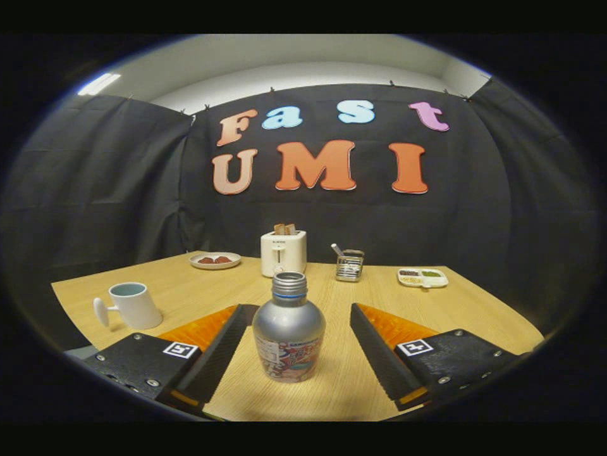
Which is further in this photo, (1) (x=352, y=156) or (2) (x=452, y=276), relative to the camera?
(1) (x=352, y=156)

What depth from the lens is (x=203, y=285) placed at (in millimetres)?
539

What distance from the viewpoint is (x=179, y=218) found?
44.14 inches

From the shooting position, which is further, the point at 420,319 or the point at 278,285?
the point at 420,319

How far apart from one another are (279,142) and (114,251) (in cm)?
103.7

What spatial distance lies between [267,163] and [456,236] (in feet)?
3.39

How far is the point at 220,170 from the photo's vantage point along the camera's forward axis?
1111mm

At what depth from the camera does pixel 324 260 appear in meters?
0.98

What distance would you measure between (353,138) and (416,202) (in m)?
0.45

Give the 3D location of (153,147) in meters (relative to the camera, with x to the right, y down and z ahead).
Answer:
(-0.873, -0.559, 0.897)

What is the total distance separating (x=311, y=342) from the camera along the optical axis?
0.16m

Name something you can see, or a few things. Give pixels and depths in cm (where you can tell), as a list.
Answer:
- white cup (134,304): 23.0 cm
- silver bottle (288,339): 15.6 cm
- divided dish (422,278): 56.4 cm
- plate (215,261)
- white toaster (282,253): 65.5 cm
- light wooden table (185,297): 42.1 cm

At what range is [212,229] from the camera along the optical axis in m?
1.17

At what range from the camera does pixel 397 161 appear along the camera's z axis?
0.84 metres

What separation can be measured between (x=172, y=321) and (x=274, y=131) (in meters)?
1.06

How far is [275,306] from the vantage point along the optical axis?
17.4cm

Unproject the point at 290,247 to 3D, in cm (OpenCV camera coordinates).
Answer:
(-4.1, 7.1, 65.9)

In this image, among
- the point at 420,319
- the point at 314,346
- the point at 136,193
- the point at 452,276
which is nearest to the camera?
the point at 314,346
